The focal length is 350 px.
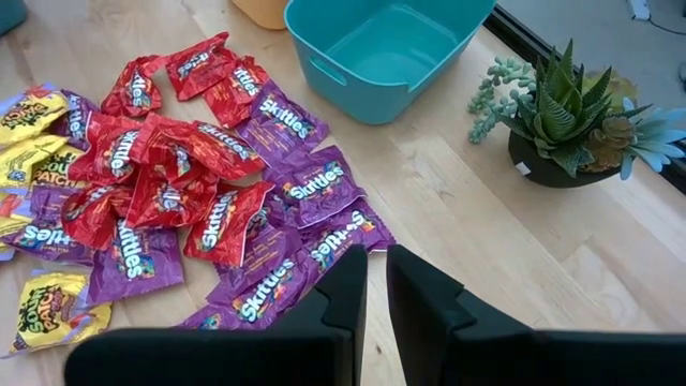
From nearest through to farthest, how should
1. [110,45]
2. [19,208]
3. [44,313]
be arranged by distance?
[44,313]
[19,208]
[110,45]

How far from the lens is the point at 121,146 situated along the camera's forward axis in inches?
12.49

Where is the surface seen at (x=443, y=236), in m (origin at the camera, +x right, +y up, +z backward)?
(0.088, -0.038, -0.315)

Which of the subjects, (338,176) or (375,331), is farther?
(338,176)

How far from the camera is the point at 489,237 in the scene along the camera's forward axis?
31.5 centimetres

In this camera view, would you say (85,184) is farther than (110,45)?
No

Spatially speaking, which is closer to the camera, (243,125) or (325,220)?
(325,220)

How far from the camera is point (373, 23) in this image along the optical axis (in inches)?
16.74

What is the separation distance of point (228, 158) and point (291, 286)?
127 millimetres

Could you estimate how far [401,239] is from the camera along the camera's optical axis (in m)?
0.313

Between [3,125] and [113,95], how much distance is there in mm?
96

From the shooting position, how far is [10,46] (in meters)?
0.402

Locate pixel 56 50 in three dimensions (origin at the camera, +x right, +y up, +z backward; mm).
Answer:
(-336, 167, -401)

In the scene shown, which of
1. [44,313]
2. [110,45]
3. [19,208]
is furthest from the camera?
[110,45]

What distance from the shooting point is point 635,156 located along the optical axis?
10.42 inches

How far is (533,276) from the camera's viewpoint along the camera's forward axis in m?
0.300

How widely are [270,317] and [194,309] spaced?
6.6cm

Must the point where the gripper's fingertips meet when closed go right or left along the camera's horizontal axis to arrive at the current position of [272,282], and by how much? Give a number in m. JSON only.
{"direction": "left", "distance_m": 0.069}

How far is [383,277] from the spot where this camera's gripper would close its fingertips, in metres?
0.199

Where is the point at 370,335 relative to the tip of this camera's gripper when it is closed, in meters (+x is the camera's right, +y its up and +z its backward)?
(0.009, -0.094, -0.169)

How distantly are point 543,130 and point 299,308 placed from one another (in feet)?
0.901

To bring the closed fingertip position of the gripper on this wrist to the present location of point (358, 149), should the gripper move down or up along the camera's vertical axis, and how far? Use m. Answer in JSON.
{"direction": "up", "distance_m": 0.064}

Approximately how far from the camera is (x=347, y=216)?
30.8 cm

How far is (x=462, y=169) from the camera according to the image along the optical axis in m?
0.344

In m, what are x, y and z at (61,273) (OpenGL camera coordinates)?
(-0.232, -0.065, -0.281)

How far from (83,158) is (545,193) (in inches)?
16.95

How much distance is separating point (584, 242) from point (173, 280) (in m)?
0.360
